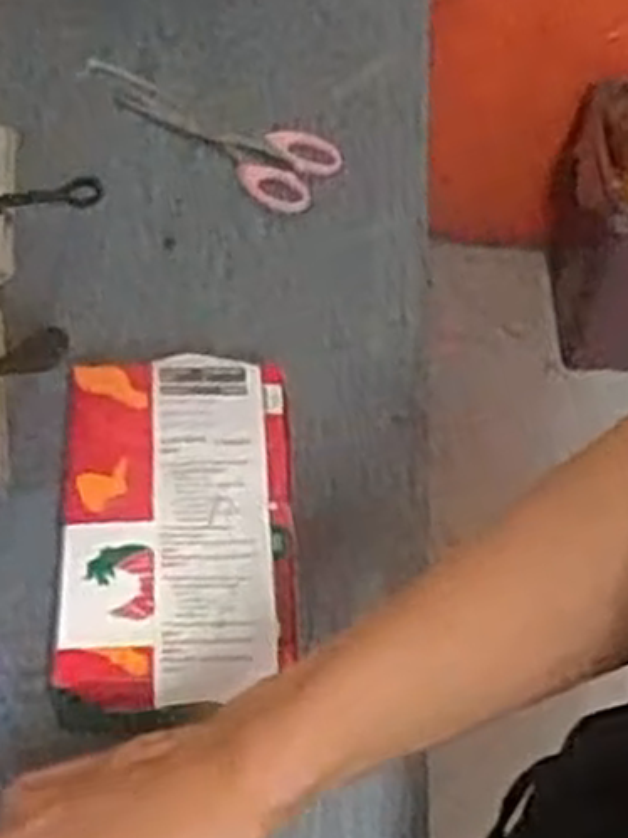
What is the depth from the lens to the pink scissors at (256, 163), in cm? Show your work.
Opposite edges: (86, 71), (344, 162)
Physical span across the line of sight ≈ 18.0 cm
Apparent span = sqrt((344 - 86)^2 + (162 - 71)^2) = 274 px
Focal length ≈ 1340 px
Distance from the camera = focal length * physical span / apparent span = 1340 * 18.0 / 274 = 88.0 cm
